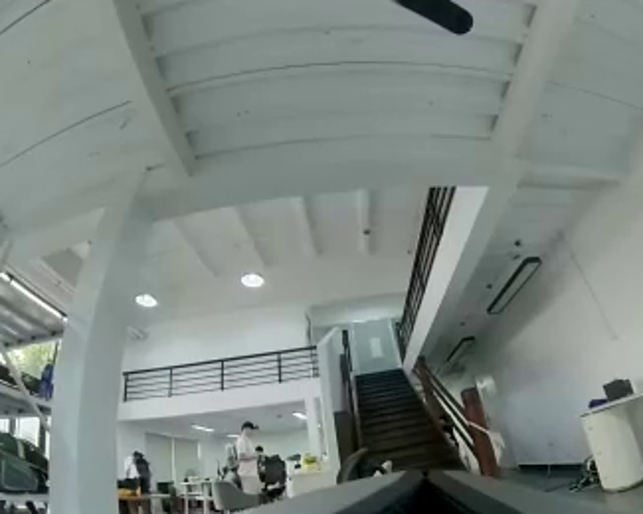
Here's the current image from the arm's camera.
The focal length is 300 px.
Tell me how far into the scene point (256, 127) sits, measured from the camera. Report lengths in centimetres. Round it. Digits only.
184
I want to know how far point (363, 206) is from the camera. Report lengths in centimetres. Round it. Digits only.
649
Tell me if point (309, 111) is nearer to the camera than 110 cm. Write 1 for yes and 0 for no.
0
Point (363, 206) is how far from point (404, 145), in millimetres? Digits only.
4712
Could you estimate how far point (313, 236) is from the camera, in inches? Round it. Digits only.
288
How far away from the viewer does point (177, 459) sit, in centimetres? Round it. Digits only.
549
